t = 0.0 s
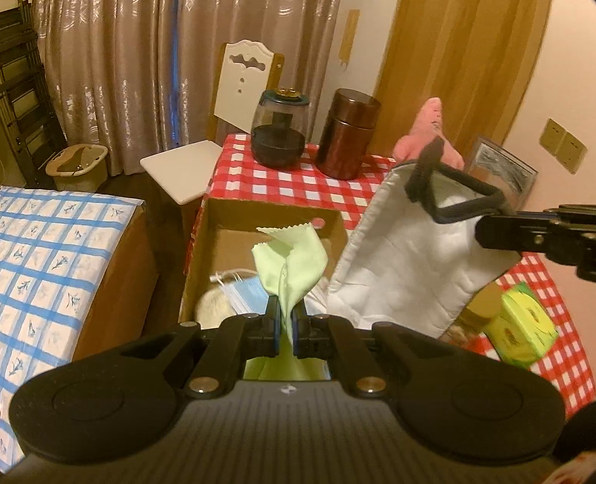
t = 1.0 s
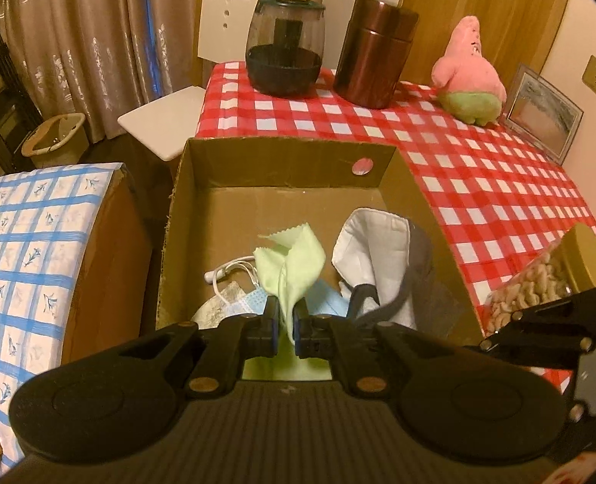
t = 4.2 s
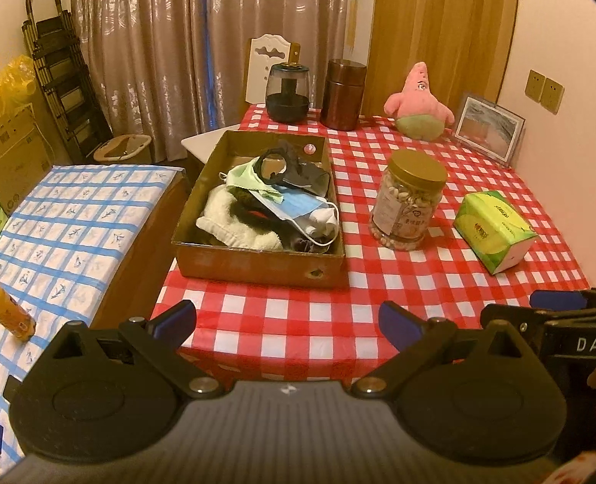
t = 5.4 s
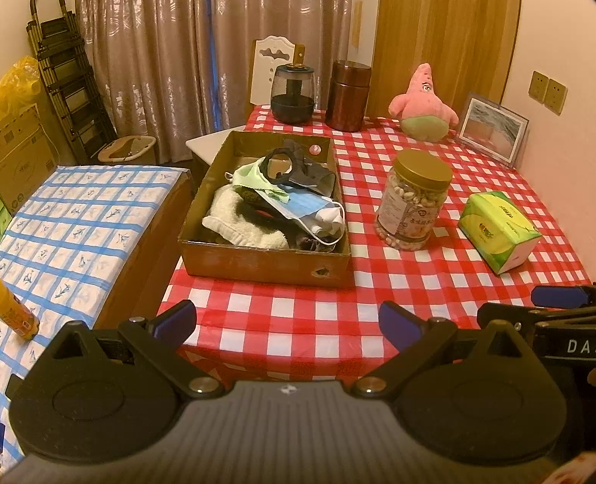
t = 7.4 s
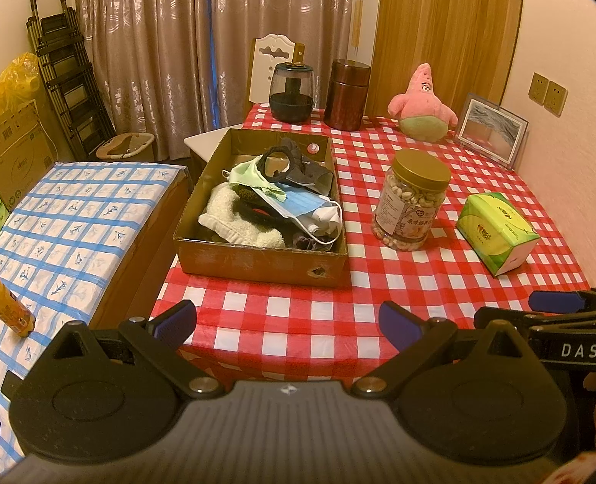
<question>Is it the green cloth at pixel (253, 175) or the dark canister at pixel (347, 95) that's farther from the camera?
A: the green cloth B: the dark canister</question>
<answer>B</answer>
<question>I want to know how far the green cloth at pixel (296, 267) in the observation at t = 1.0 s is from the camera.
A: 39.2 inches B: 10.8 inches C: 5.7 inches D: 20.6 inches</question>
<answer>C</answer>
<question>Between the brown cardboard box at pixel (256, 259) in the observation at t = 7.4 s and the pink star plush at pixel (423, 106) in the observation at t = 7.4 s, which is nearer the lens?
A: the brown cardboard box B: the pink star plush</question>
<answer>A</answer>
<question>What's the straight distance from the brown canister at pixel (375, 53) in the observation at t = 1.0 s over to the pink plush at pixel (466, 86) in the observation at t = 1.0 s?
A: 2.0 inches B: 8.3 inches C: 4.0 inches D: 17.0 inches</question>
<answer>B</answer>
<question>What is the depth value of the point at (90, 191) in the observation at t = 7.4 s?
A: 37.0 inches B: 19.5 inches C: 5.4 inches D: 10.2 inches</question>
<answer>A</answer>
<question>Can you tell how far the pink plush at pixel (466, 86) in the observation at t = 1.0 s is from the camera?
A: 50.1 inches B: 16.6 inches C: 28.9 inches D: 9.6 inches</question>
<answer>B</answer>
